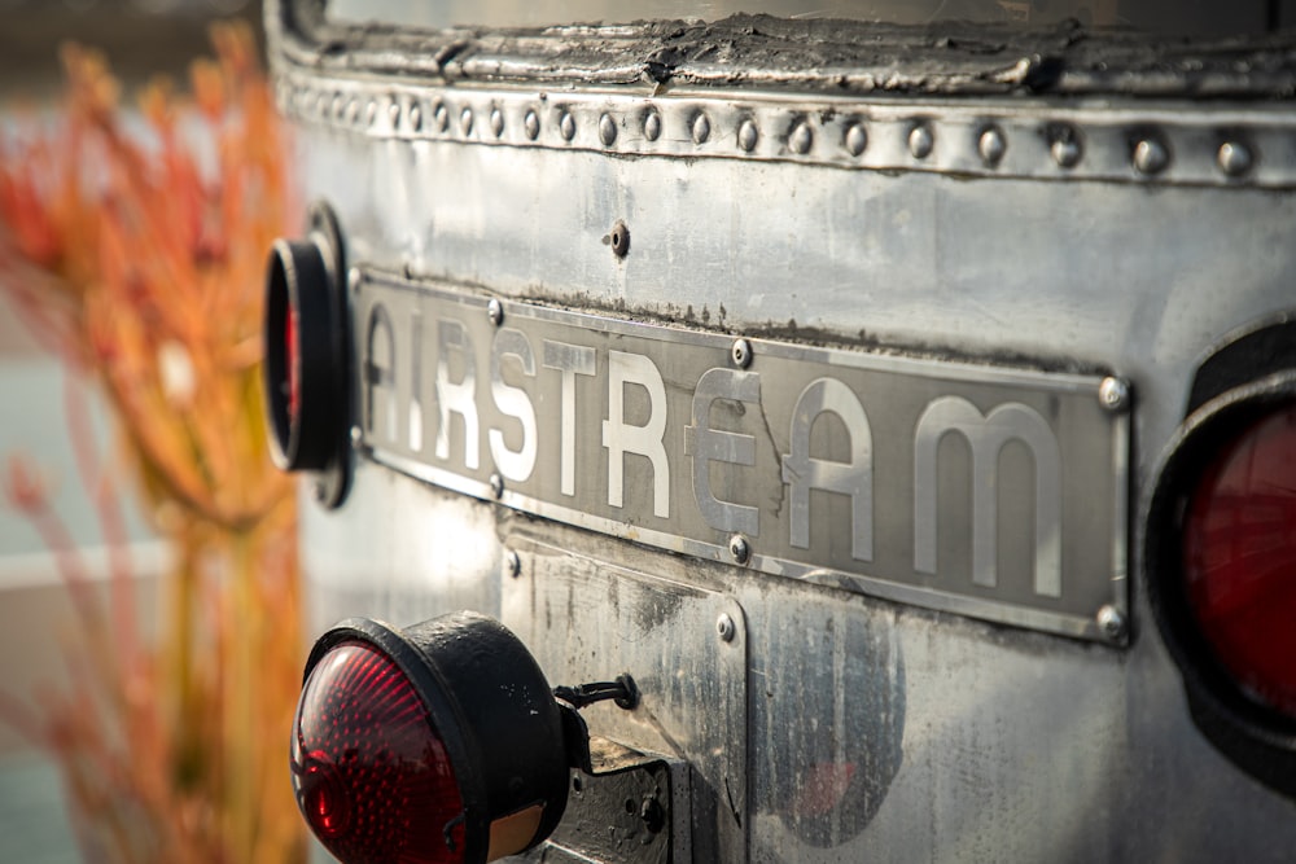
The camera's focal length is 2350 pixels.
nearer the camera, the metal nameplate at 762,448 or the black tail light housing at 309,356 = metal nameplate
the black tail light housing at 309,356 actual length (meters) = 0.155
